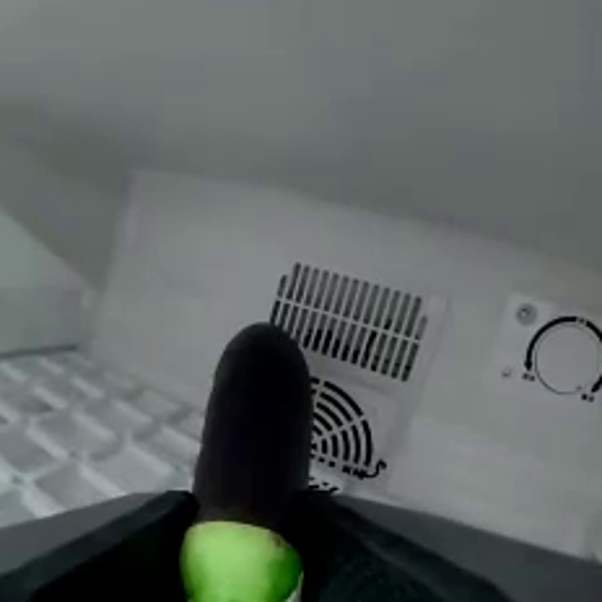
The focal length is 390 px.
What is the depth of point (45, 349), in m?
0.252
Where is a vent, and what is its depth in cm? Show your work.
Location: (359, 323)
Opposite edges: (276, 297), (422, 343)
Size in the image = sqrt((422 - 276)^2 + (343 - 297)^2) = 153 px
True size: about 8.6 cm
Distance = focal length * true size / size in the image = 390 * 8.6 / 153 = 21.9 cm
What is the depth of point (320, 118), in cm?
10.7
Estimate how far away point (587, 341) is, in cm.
16.1
